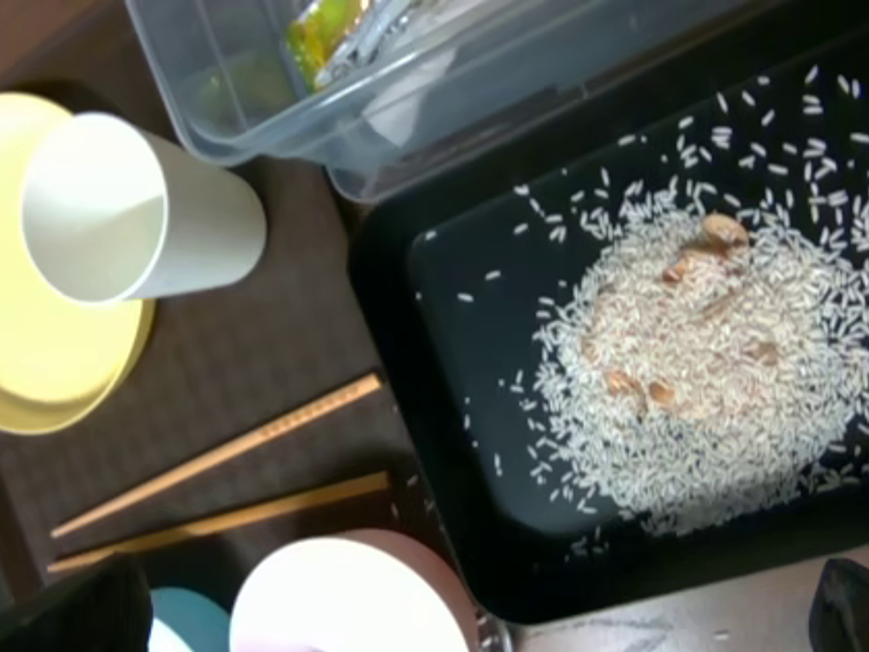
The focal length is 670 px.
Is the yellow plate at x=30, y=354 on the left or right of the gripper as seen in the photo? left
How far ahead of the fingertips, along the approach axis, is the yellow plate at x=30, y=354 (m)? 0.284 meters
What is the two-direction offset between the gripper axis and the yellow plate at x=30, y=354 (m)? 0.261 meters left / 0.083 meters down
